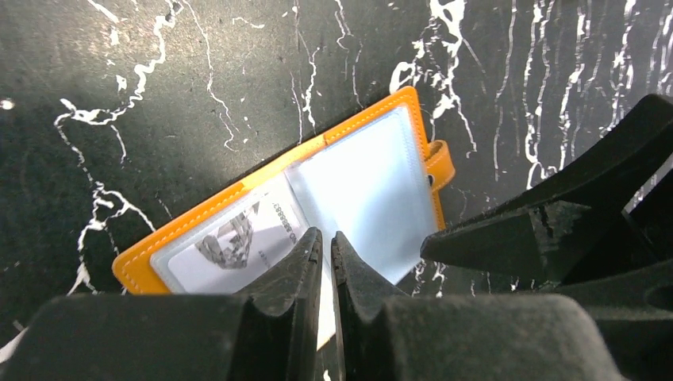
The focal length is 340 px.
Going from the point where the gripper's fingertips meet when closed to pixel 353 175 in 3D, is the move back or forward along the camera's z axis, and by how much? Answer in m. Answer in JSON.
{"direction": "forward", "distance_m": 0.019}

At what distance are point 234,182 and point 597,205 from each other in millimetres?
161

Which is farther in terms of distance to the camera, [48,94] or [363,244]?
[363,244]

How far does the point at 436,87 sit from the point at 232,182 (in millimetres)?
129

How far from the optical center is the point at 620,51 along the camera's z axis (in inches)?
12.61

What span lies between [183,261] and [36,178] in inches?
2.18

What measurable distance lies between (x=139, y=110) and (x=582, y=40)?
33.1cm

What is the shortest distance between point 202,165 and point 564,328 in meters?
0.132

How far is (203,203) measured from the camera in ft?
0.458

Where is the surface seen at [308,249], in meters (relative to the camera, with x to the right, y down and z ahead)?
(-0.007, 0.019, 0.115)

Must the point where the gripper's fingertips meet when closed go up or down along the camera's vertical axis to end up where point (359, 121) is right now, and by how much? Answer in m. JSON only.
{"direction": "up", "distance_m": 0.053}

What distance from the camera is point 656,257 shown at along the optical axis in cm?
13.7

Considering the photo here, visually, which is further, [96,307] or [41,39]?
[41,39]

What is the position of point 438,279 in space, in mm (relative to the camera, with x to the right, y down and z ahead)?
(77, 60, 243)

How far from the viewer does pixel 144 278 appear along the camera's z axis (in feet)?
0.429

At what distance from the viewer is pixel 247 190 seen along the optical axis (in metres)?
0.147

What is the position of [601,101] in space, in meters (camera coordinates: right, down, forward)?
(0.257, -0.087, 0.322)

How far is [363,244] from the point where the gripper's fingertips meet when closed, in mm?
39

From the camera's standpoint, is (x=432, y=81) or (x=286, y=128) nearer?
(x=286, y=128)

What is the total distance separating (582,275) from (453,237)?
6.8 centimetres

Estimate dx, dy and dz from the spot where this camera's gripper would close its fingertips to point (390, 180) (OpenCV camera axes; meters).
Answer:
(0.034, -0.025, 0.031)

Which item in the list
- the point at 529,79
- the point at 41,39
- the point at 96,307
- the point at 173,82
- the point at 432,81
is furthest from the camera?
the point at 529,79

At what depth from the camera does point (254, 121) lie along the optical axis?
0.478 ft

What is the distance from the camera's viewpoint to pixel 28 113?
0.106m

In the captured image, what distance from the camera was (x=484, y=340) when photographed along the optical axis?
1.20 inches

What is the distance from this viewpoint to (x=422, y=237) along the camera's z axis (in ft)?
0.663

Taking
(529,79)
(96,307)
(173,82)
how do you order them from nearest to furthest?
(96,307), (173,82), (529,79)
